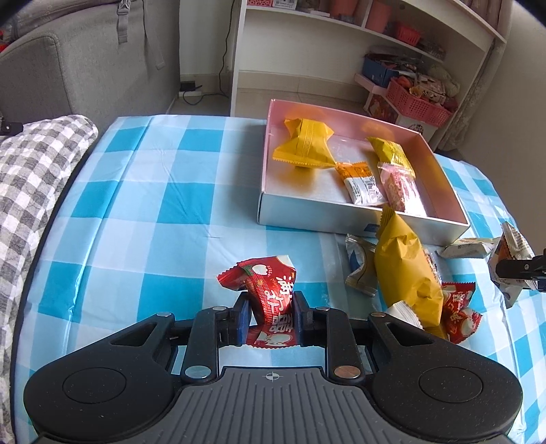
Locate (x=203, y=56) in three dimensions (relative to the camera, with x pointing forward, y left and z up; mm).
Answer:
(878, 307, 785)

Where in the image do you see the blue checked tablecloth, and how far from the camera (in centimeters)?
(143,212), 23.6 centimeters

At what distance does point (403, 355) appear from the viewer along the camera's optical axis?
6.3 cm

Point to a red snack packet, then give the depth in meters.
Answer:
(269, 290), 0.134 meters

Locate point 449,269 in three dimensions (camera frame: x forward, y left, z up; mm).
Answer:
(255, -213, -39)

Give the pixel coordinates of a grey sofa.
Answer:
(68, 61)

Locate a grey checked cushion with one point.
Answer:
(30, 191)

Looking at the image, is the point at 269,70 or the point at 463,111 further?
the point at 269,70

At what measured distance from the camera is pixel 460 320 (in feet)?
0.62

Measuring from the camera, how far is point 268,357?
0.18 m

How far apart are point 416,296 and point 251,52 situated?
119.3 centimetres

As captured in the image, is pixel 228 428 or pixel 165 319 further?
pixel 165 319

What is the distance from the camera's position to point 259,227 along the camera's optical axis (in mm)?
251

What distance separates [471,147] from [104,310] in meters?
1.37

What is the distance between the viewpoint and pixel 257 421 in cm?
4.4

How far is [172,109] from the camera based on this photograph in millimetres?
863

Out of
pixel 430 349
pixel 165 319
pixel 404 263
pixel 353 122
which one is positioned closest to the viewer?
pixel 430 349

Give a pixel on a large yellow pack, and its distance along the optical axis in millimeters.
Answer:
(405,269), 180 millimeters

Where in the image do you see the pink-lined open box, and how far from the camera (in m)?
(297, 213), 0.237 m

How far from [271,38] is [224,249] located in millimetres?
1115

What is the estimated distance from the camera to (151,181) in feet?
0.85

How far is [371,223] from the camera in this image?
242 millimetres

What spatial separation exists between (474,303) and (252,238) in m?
0.28
